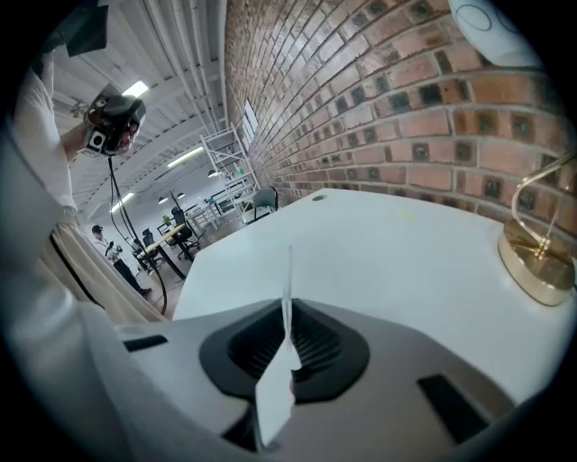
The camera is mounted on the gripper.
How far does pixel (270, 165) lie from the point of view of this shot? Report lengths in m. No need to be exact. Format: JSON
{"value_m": 1.37}
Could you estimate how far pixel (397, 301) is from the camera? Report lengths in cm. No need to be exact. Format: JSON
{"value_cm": 12}
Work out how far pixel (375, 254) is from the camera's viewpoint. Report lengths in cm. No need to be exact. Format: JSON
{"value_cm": 19}
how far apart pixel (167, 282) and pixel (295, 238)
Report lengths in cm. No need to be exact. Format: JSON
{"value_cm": 303}
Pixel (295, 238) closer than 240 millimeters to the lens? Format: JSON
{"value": false}
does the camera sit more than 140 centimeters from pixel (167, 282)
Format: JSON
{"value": true}
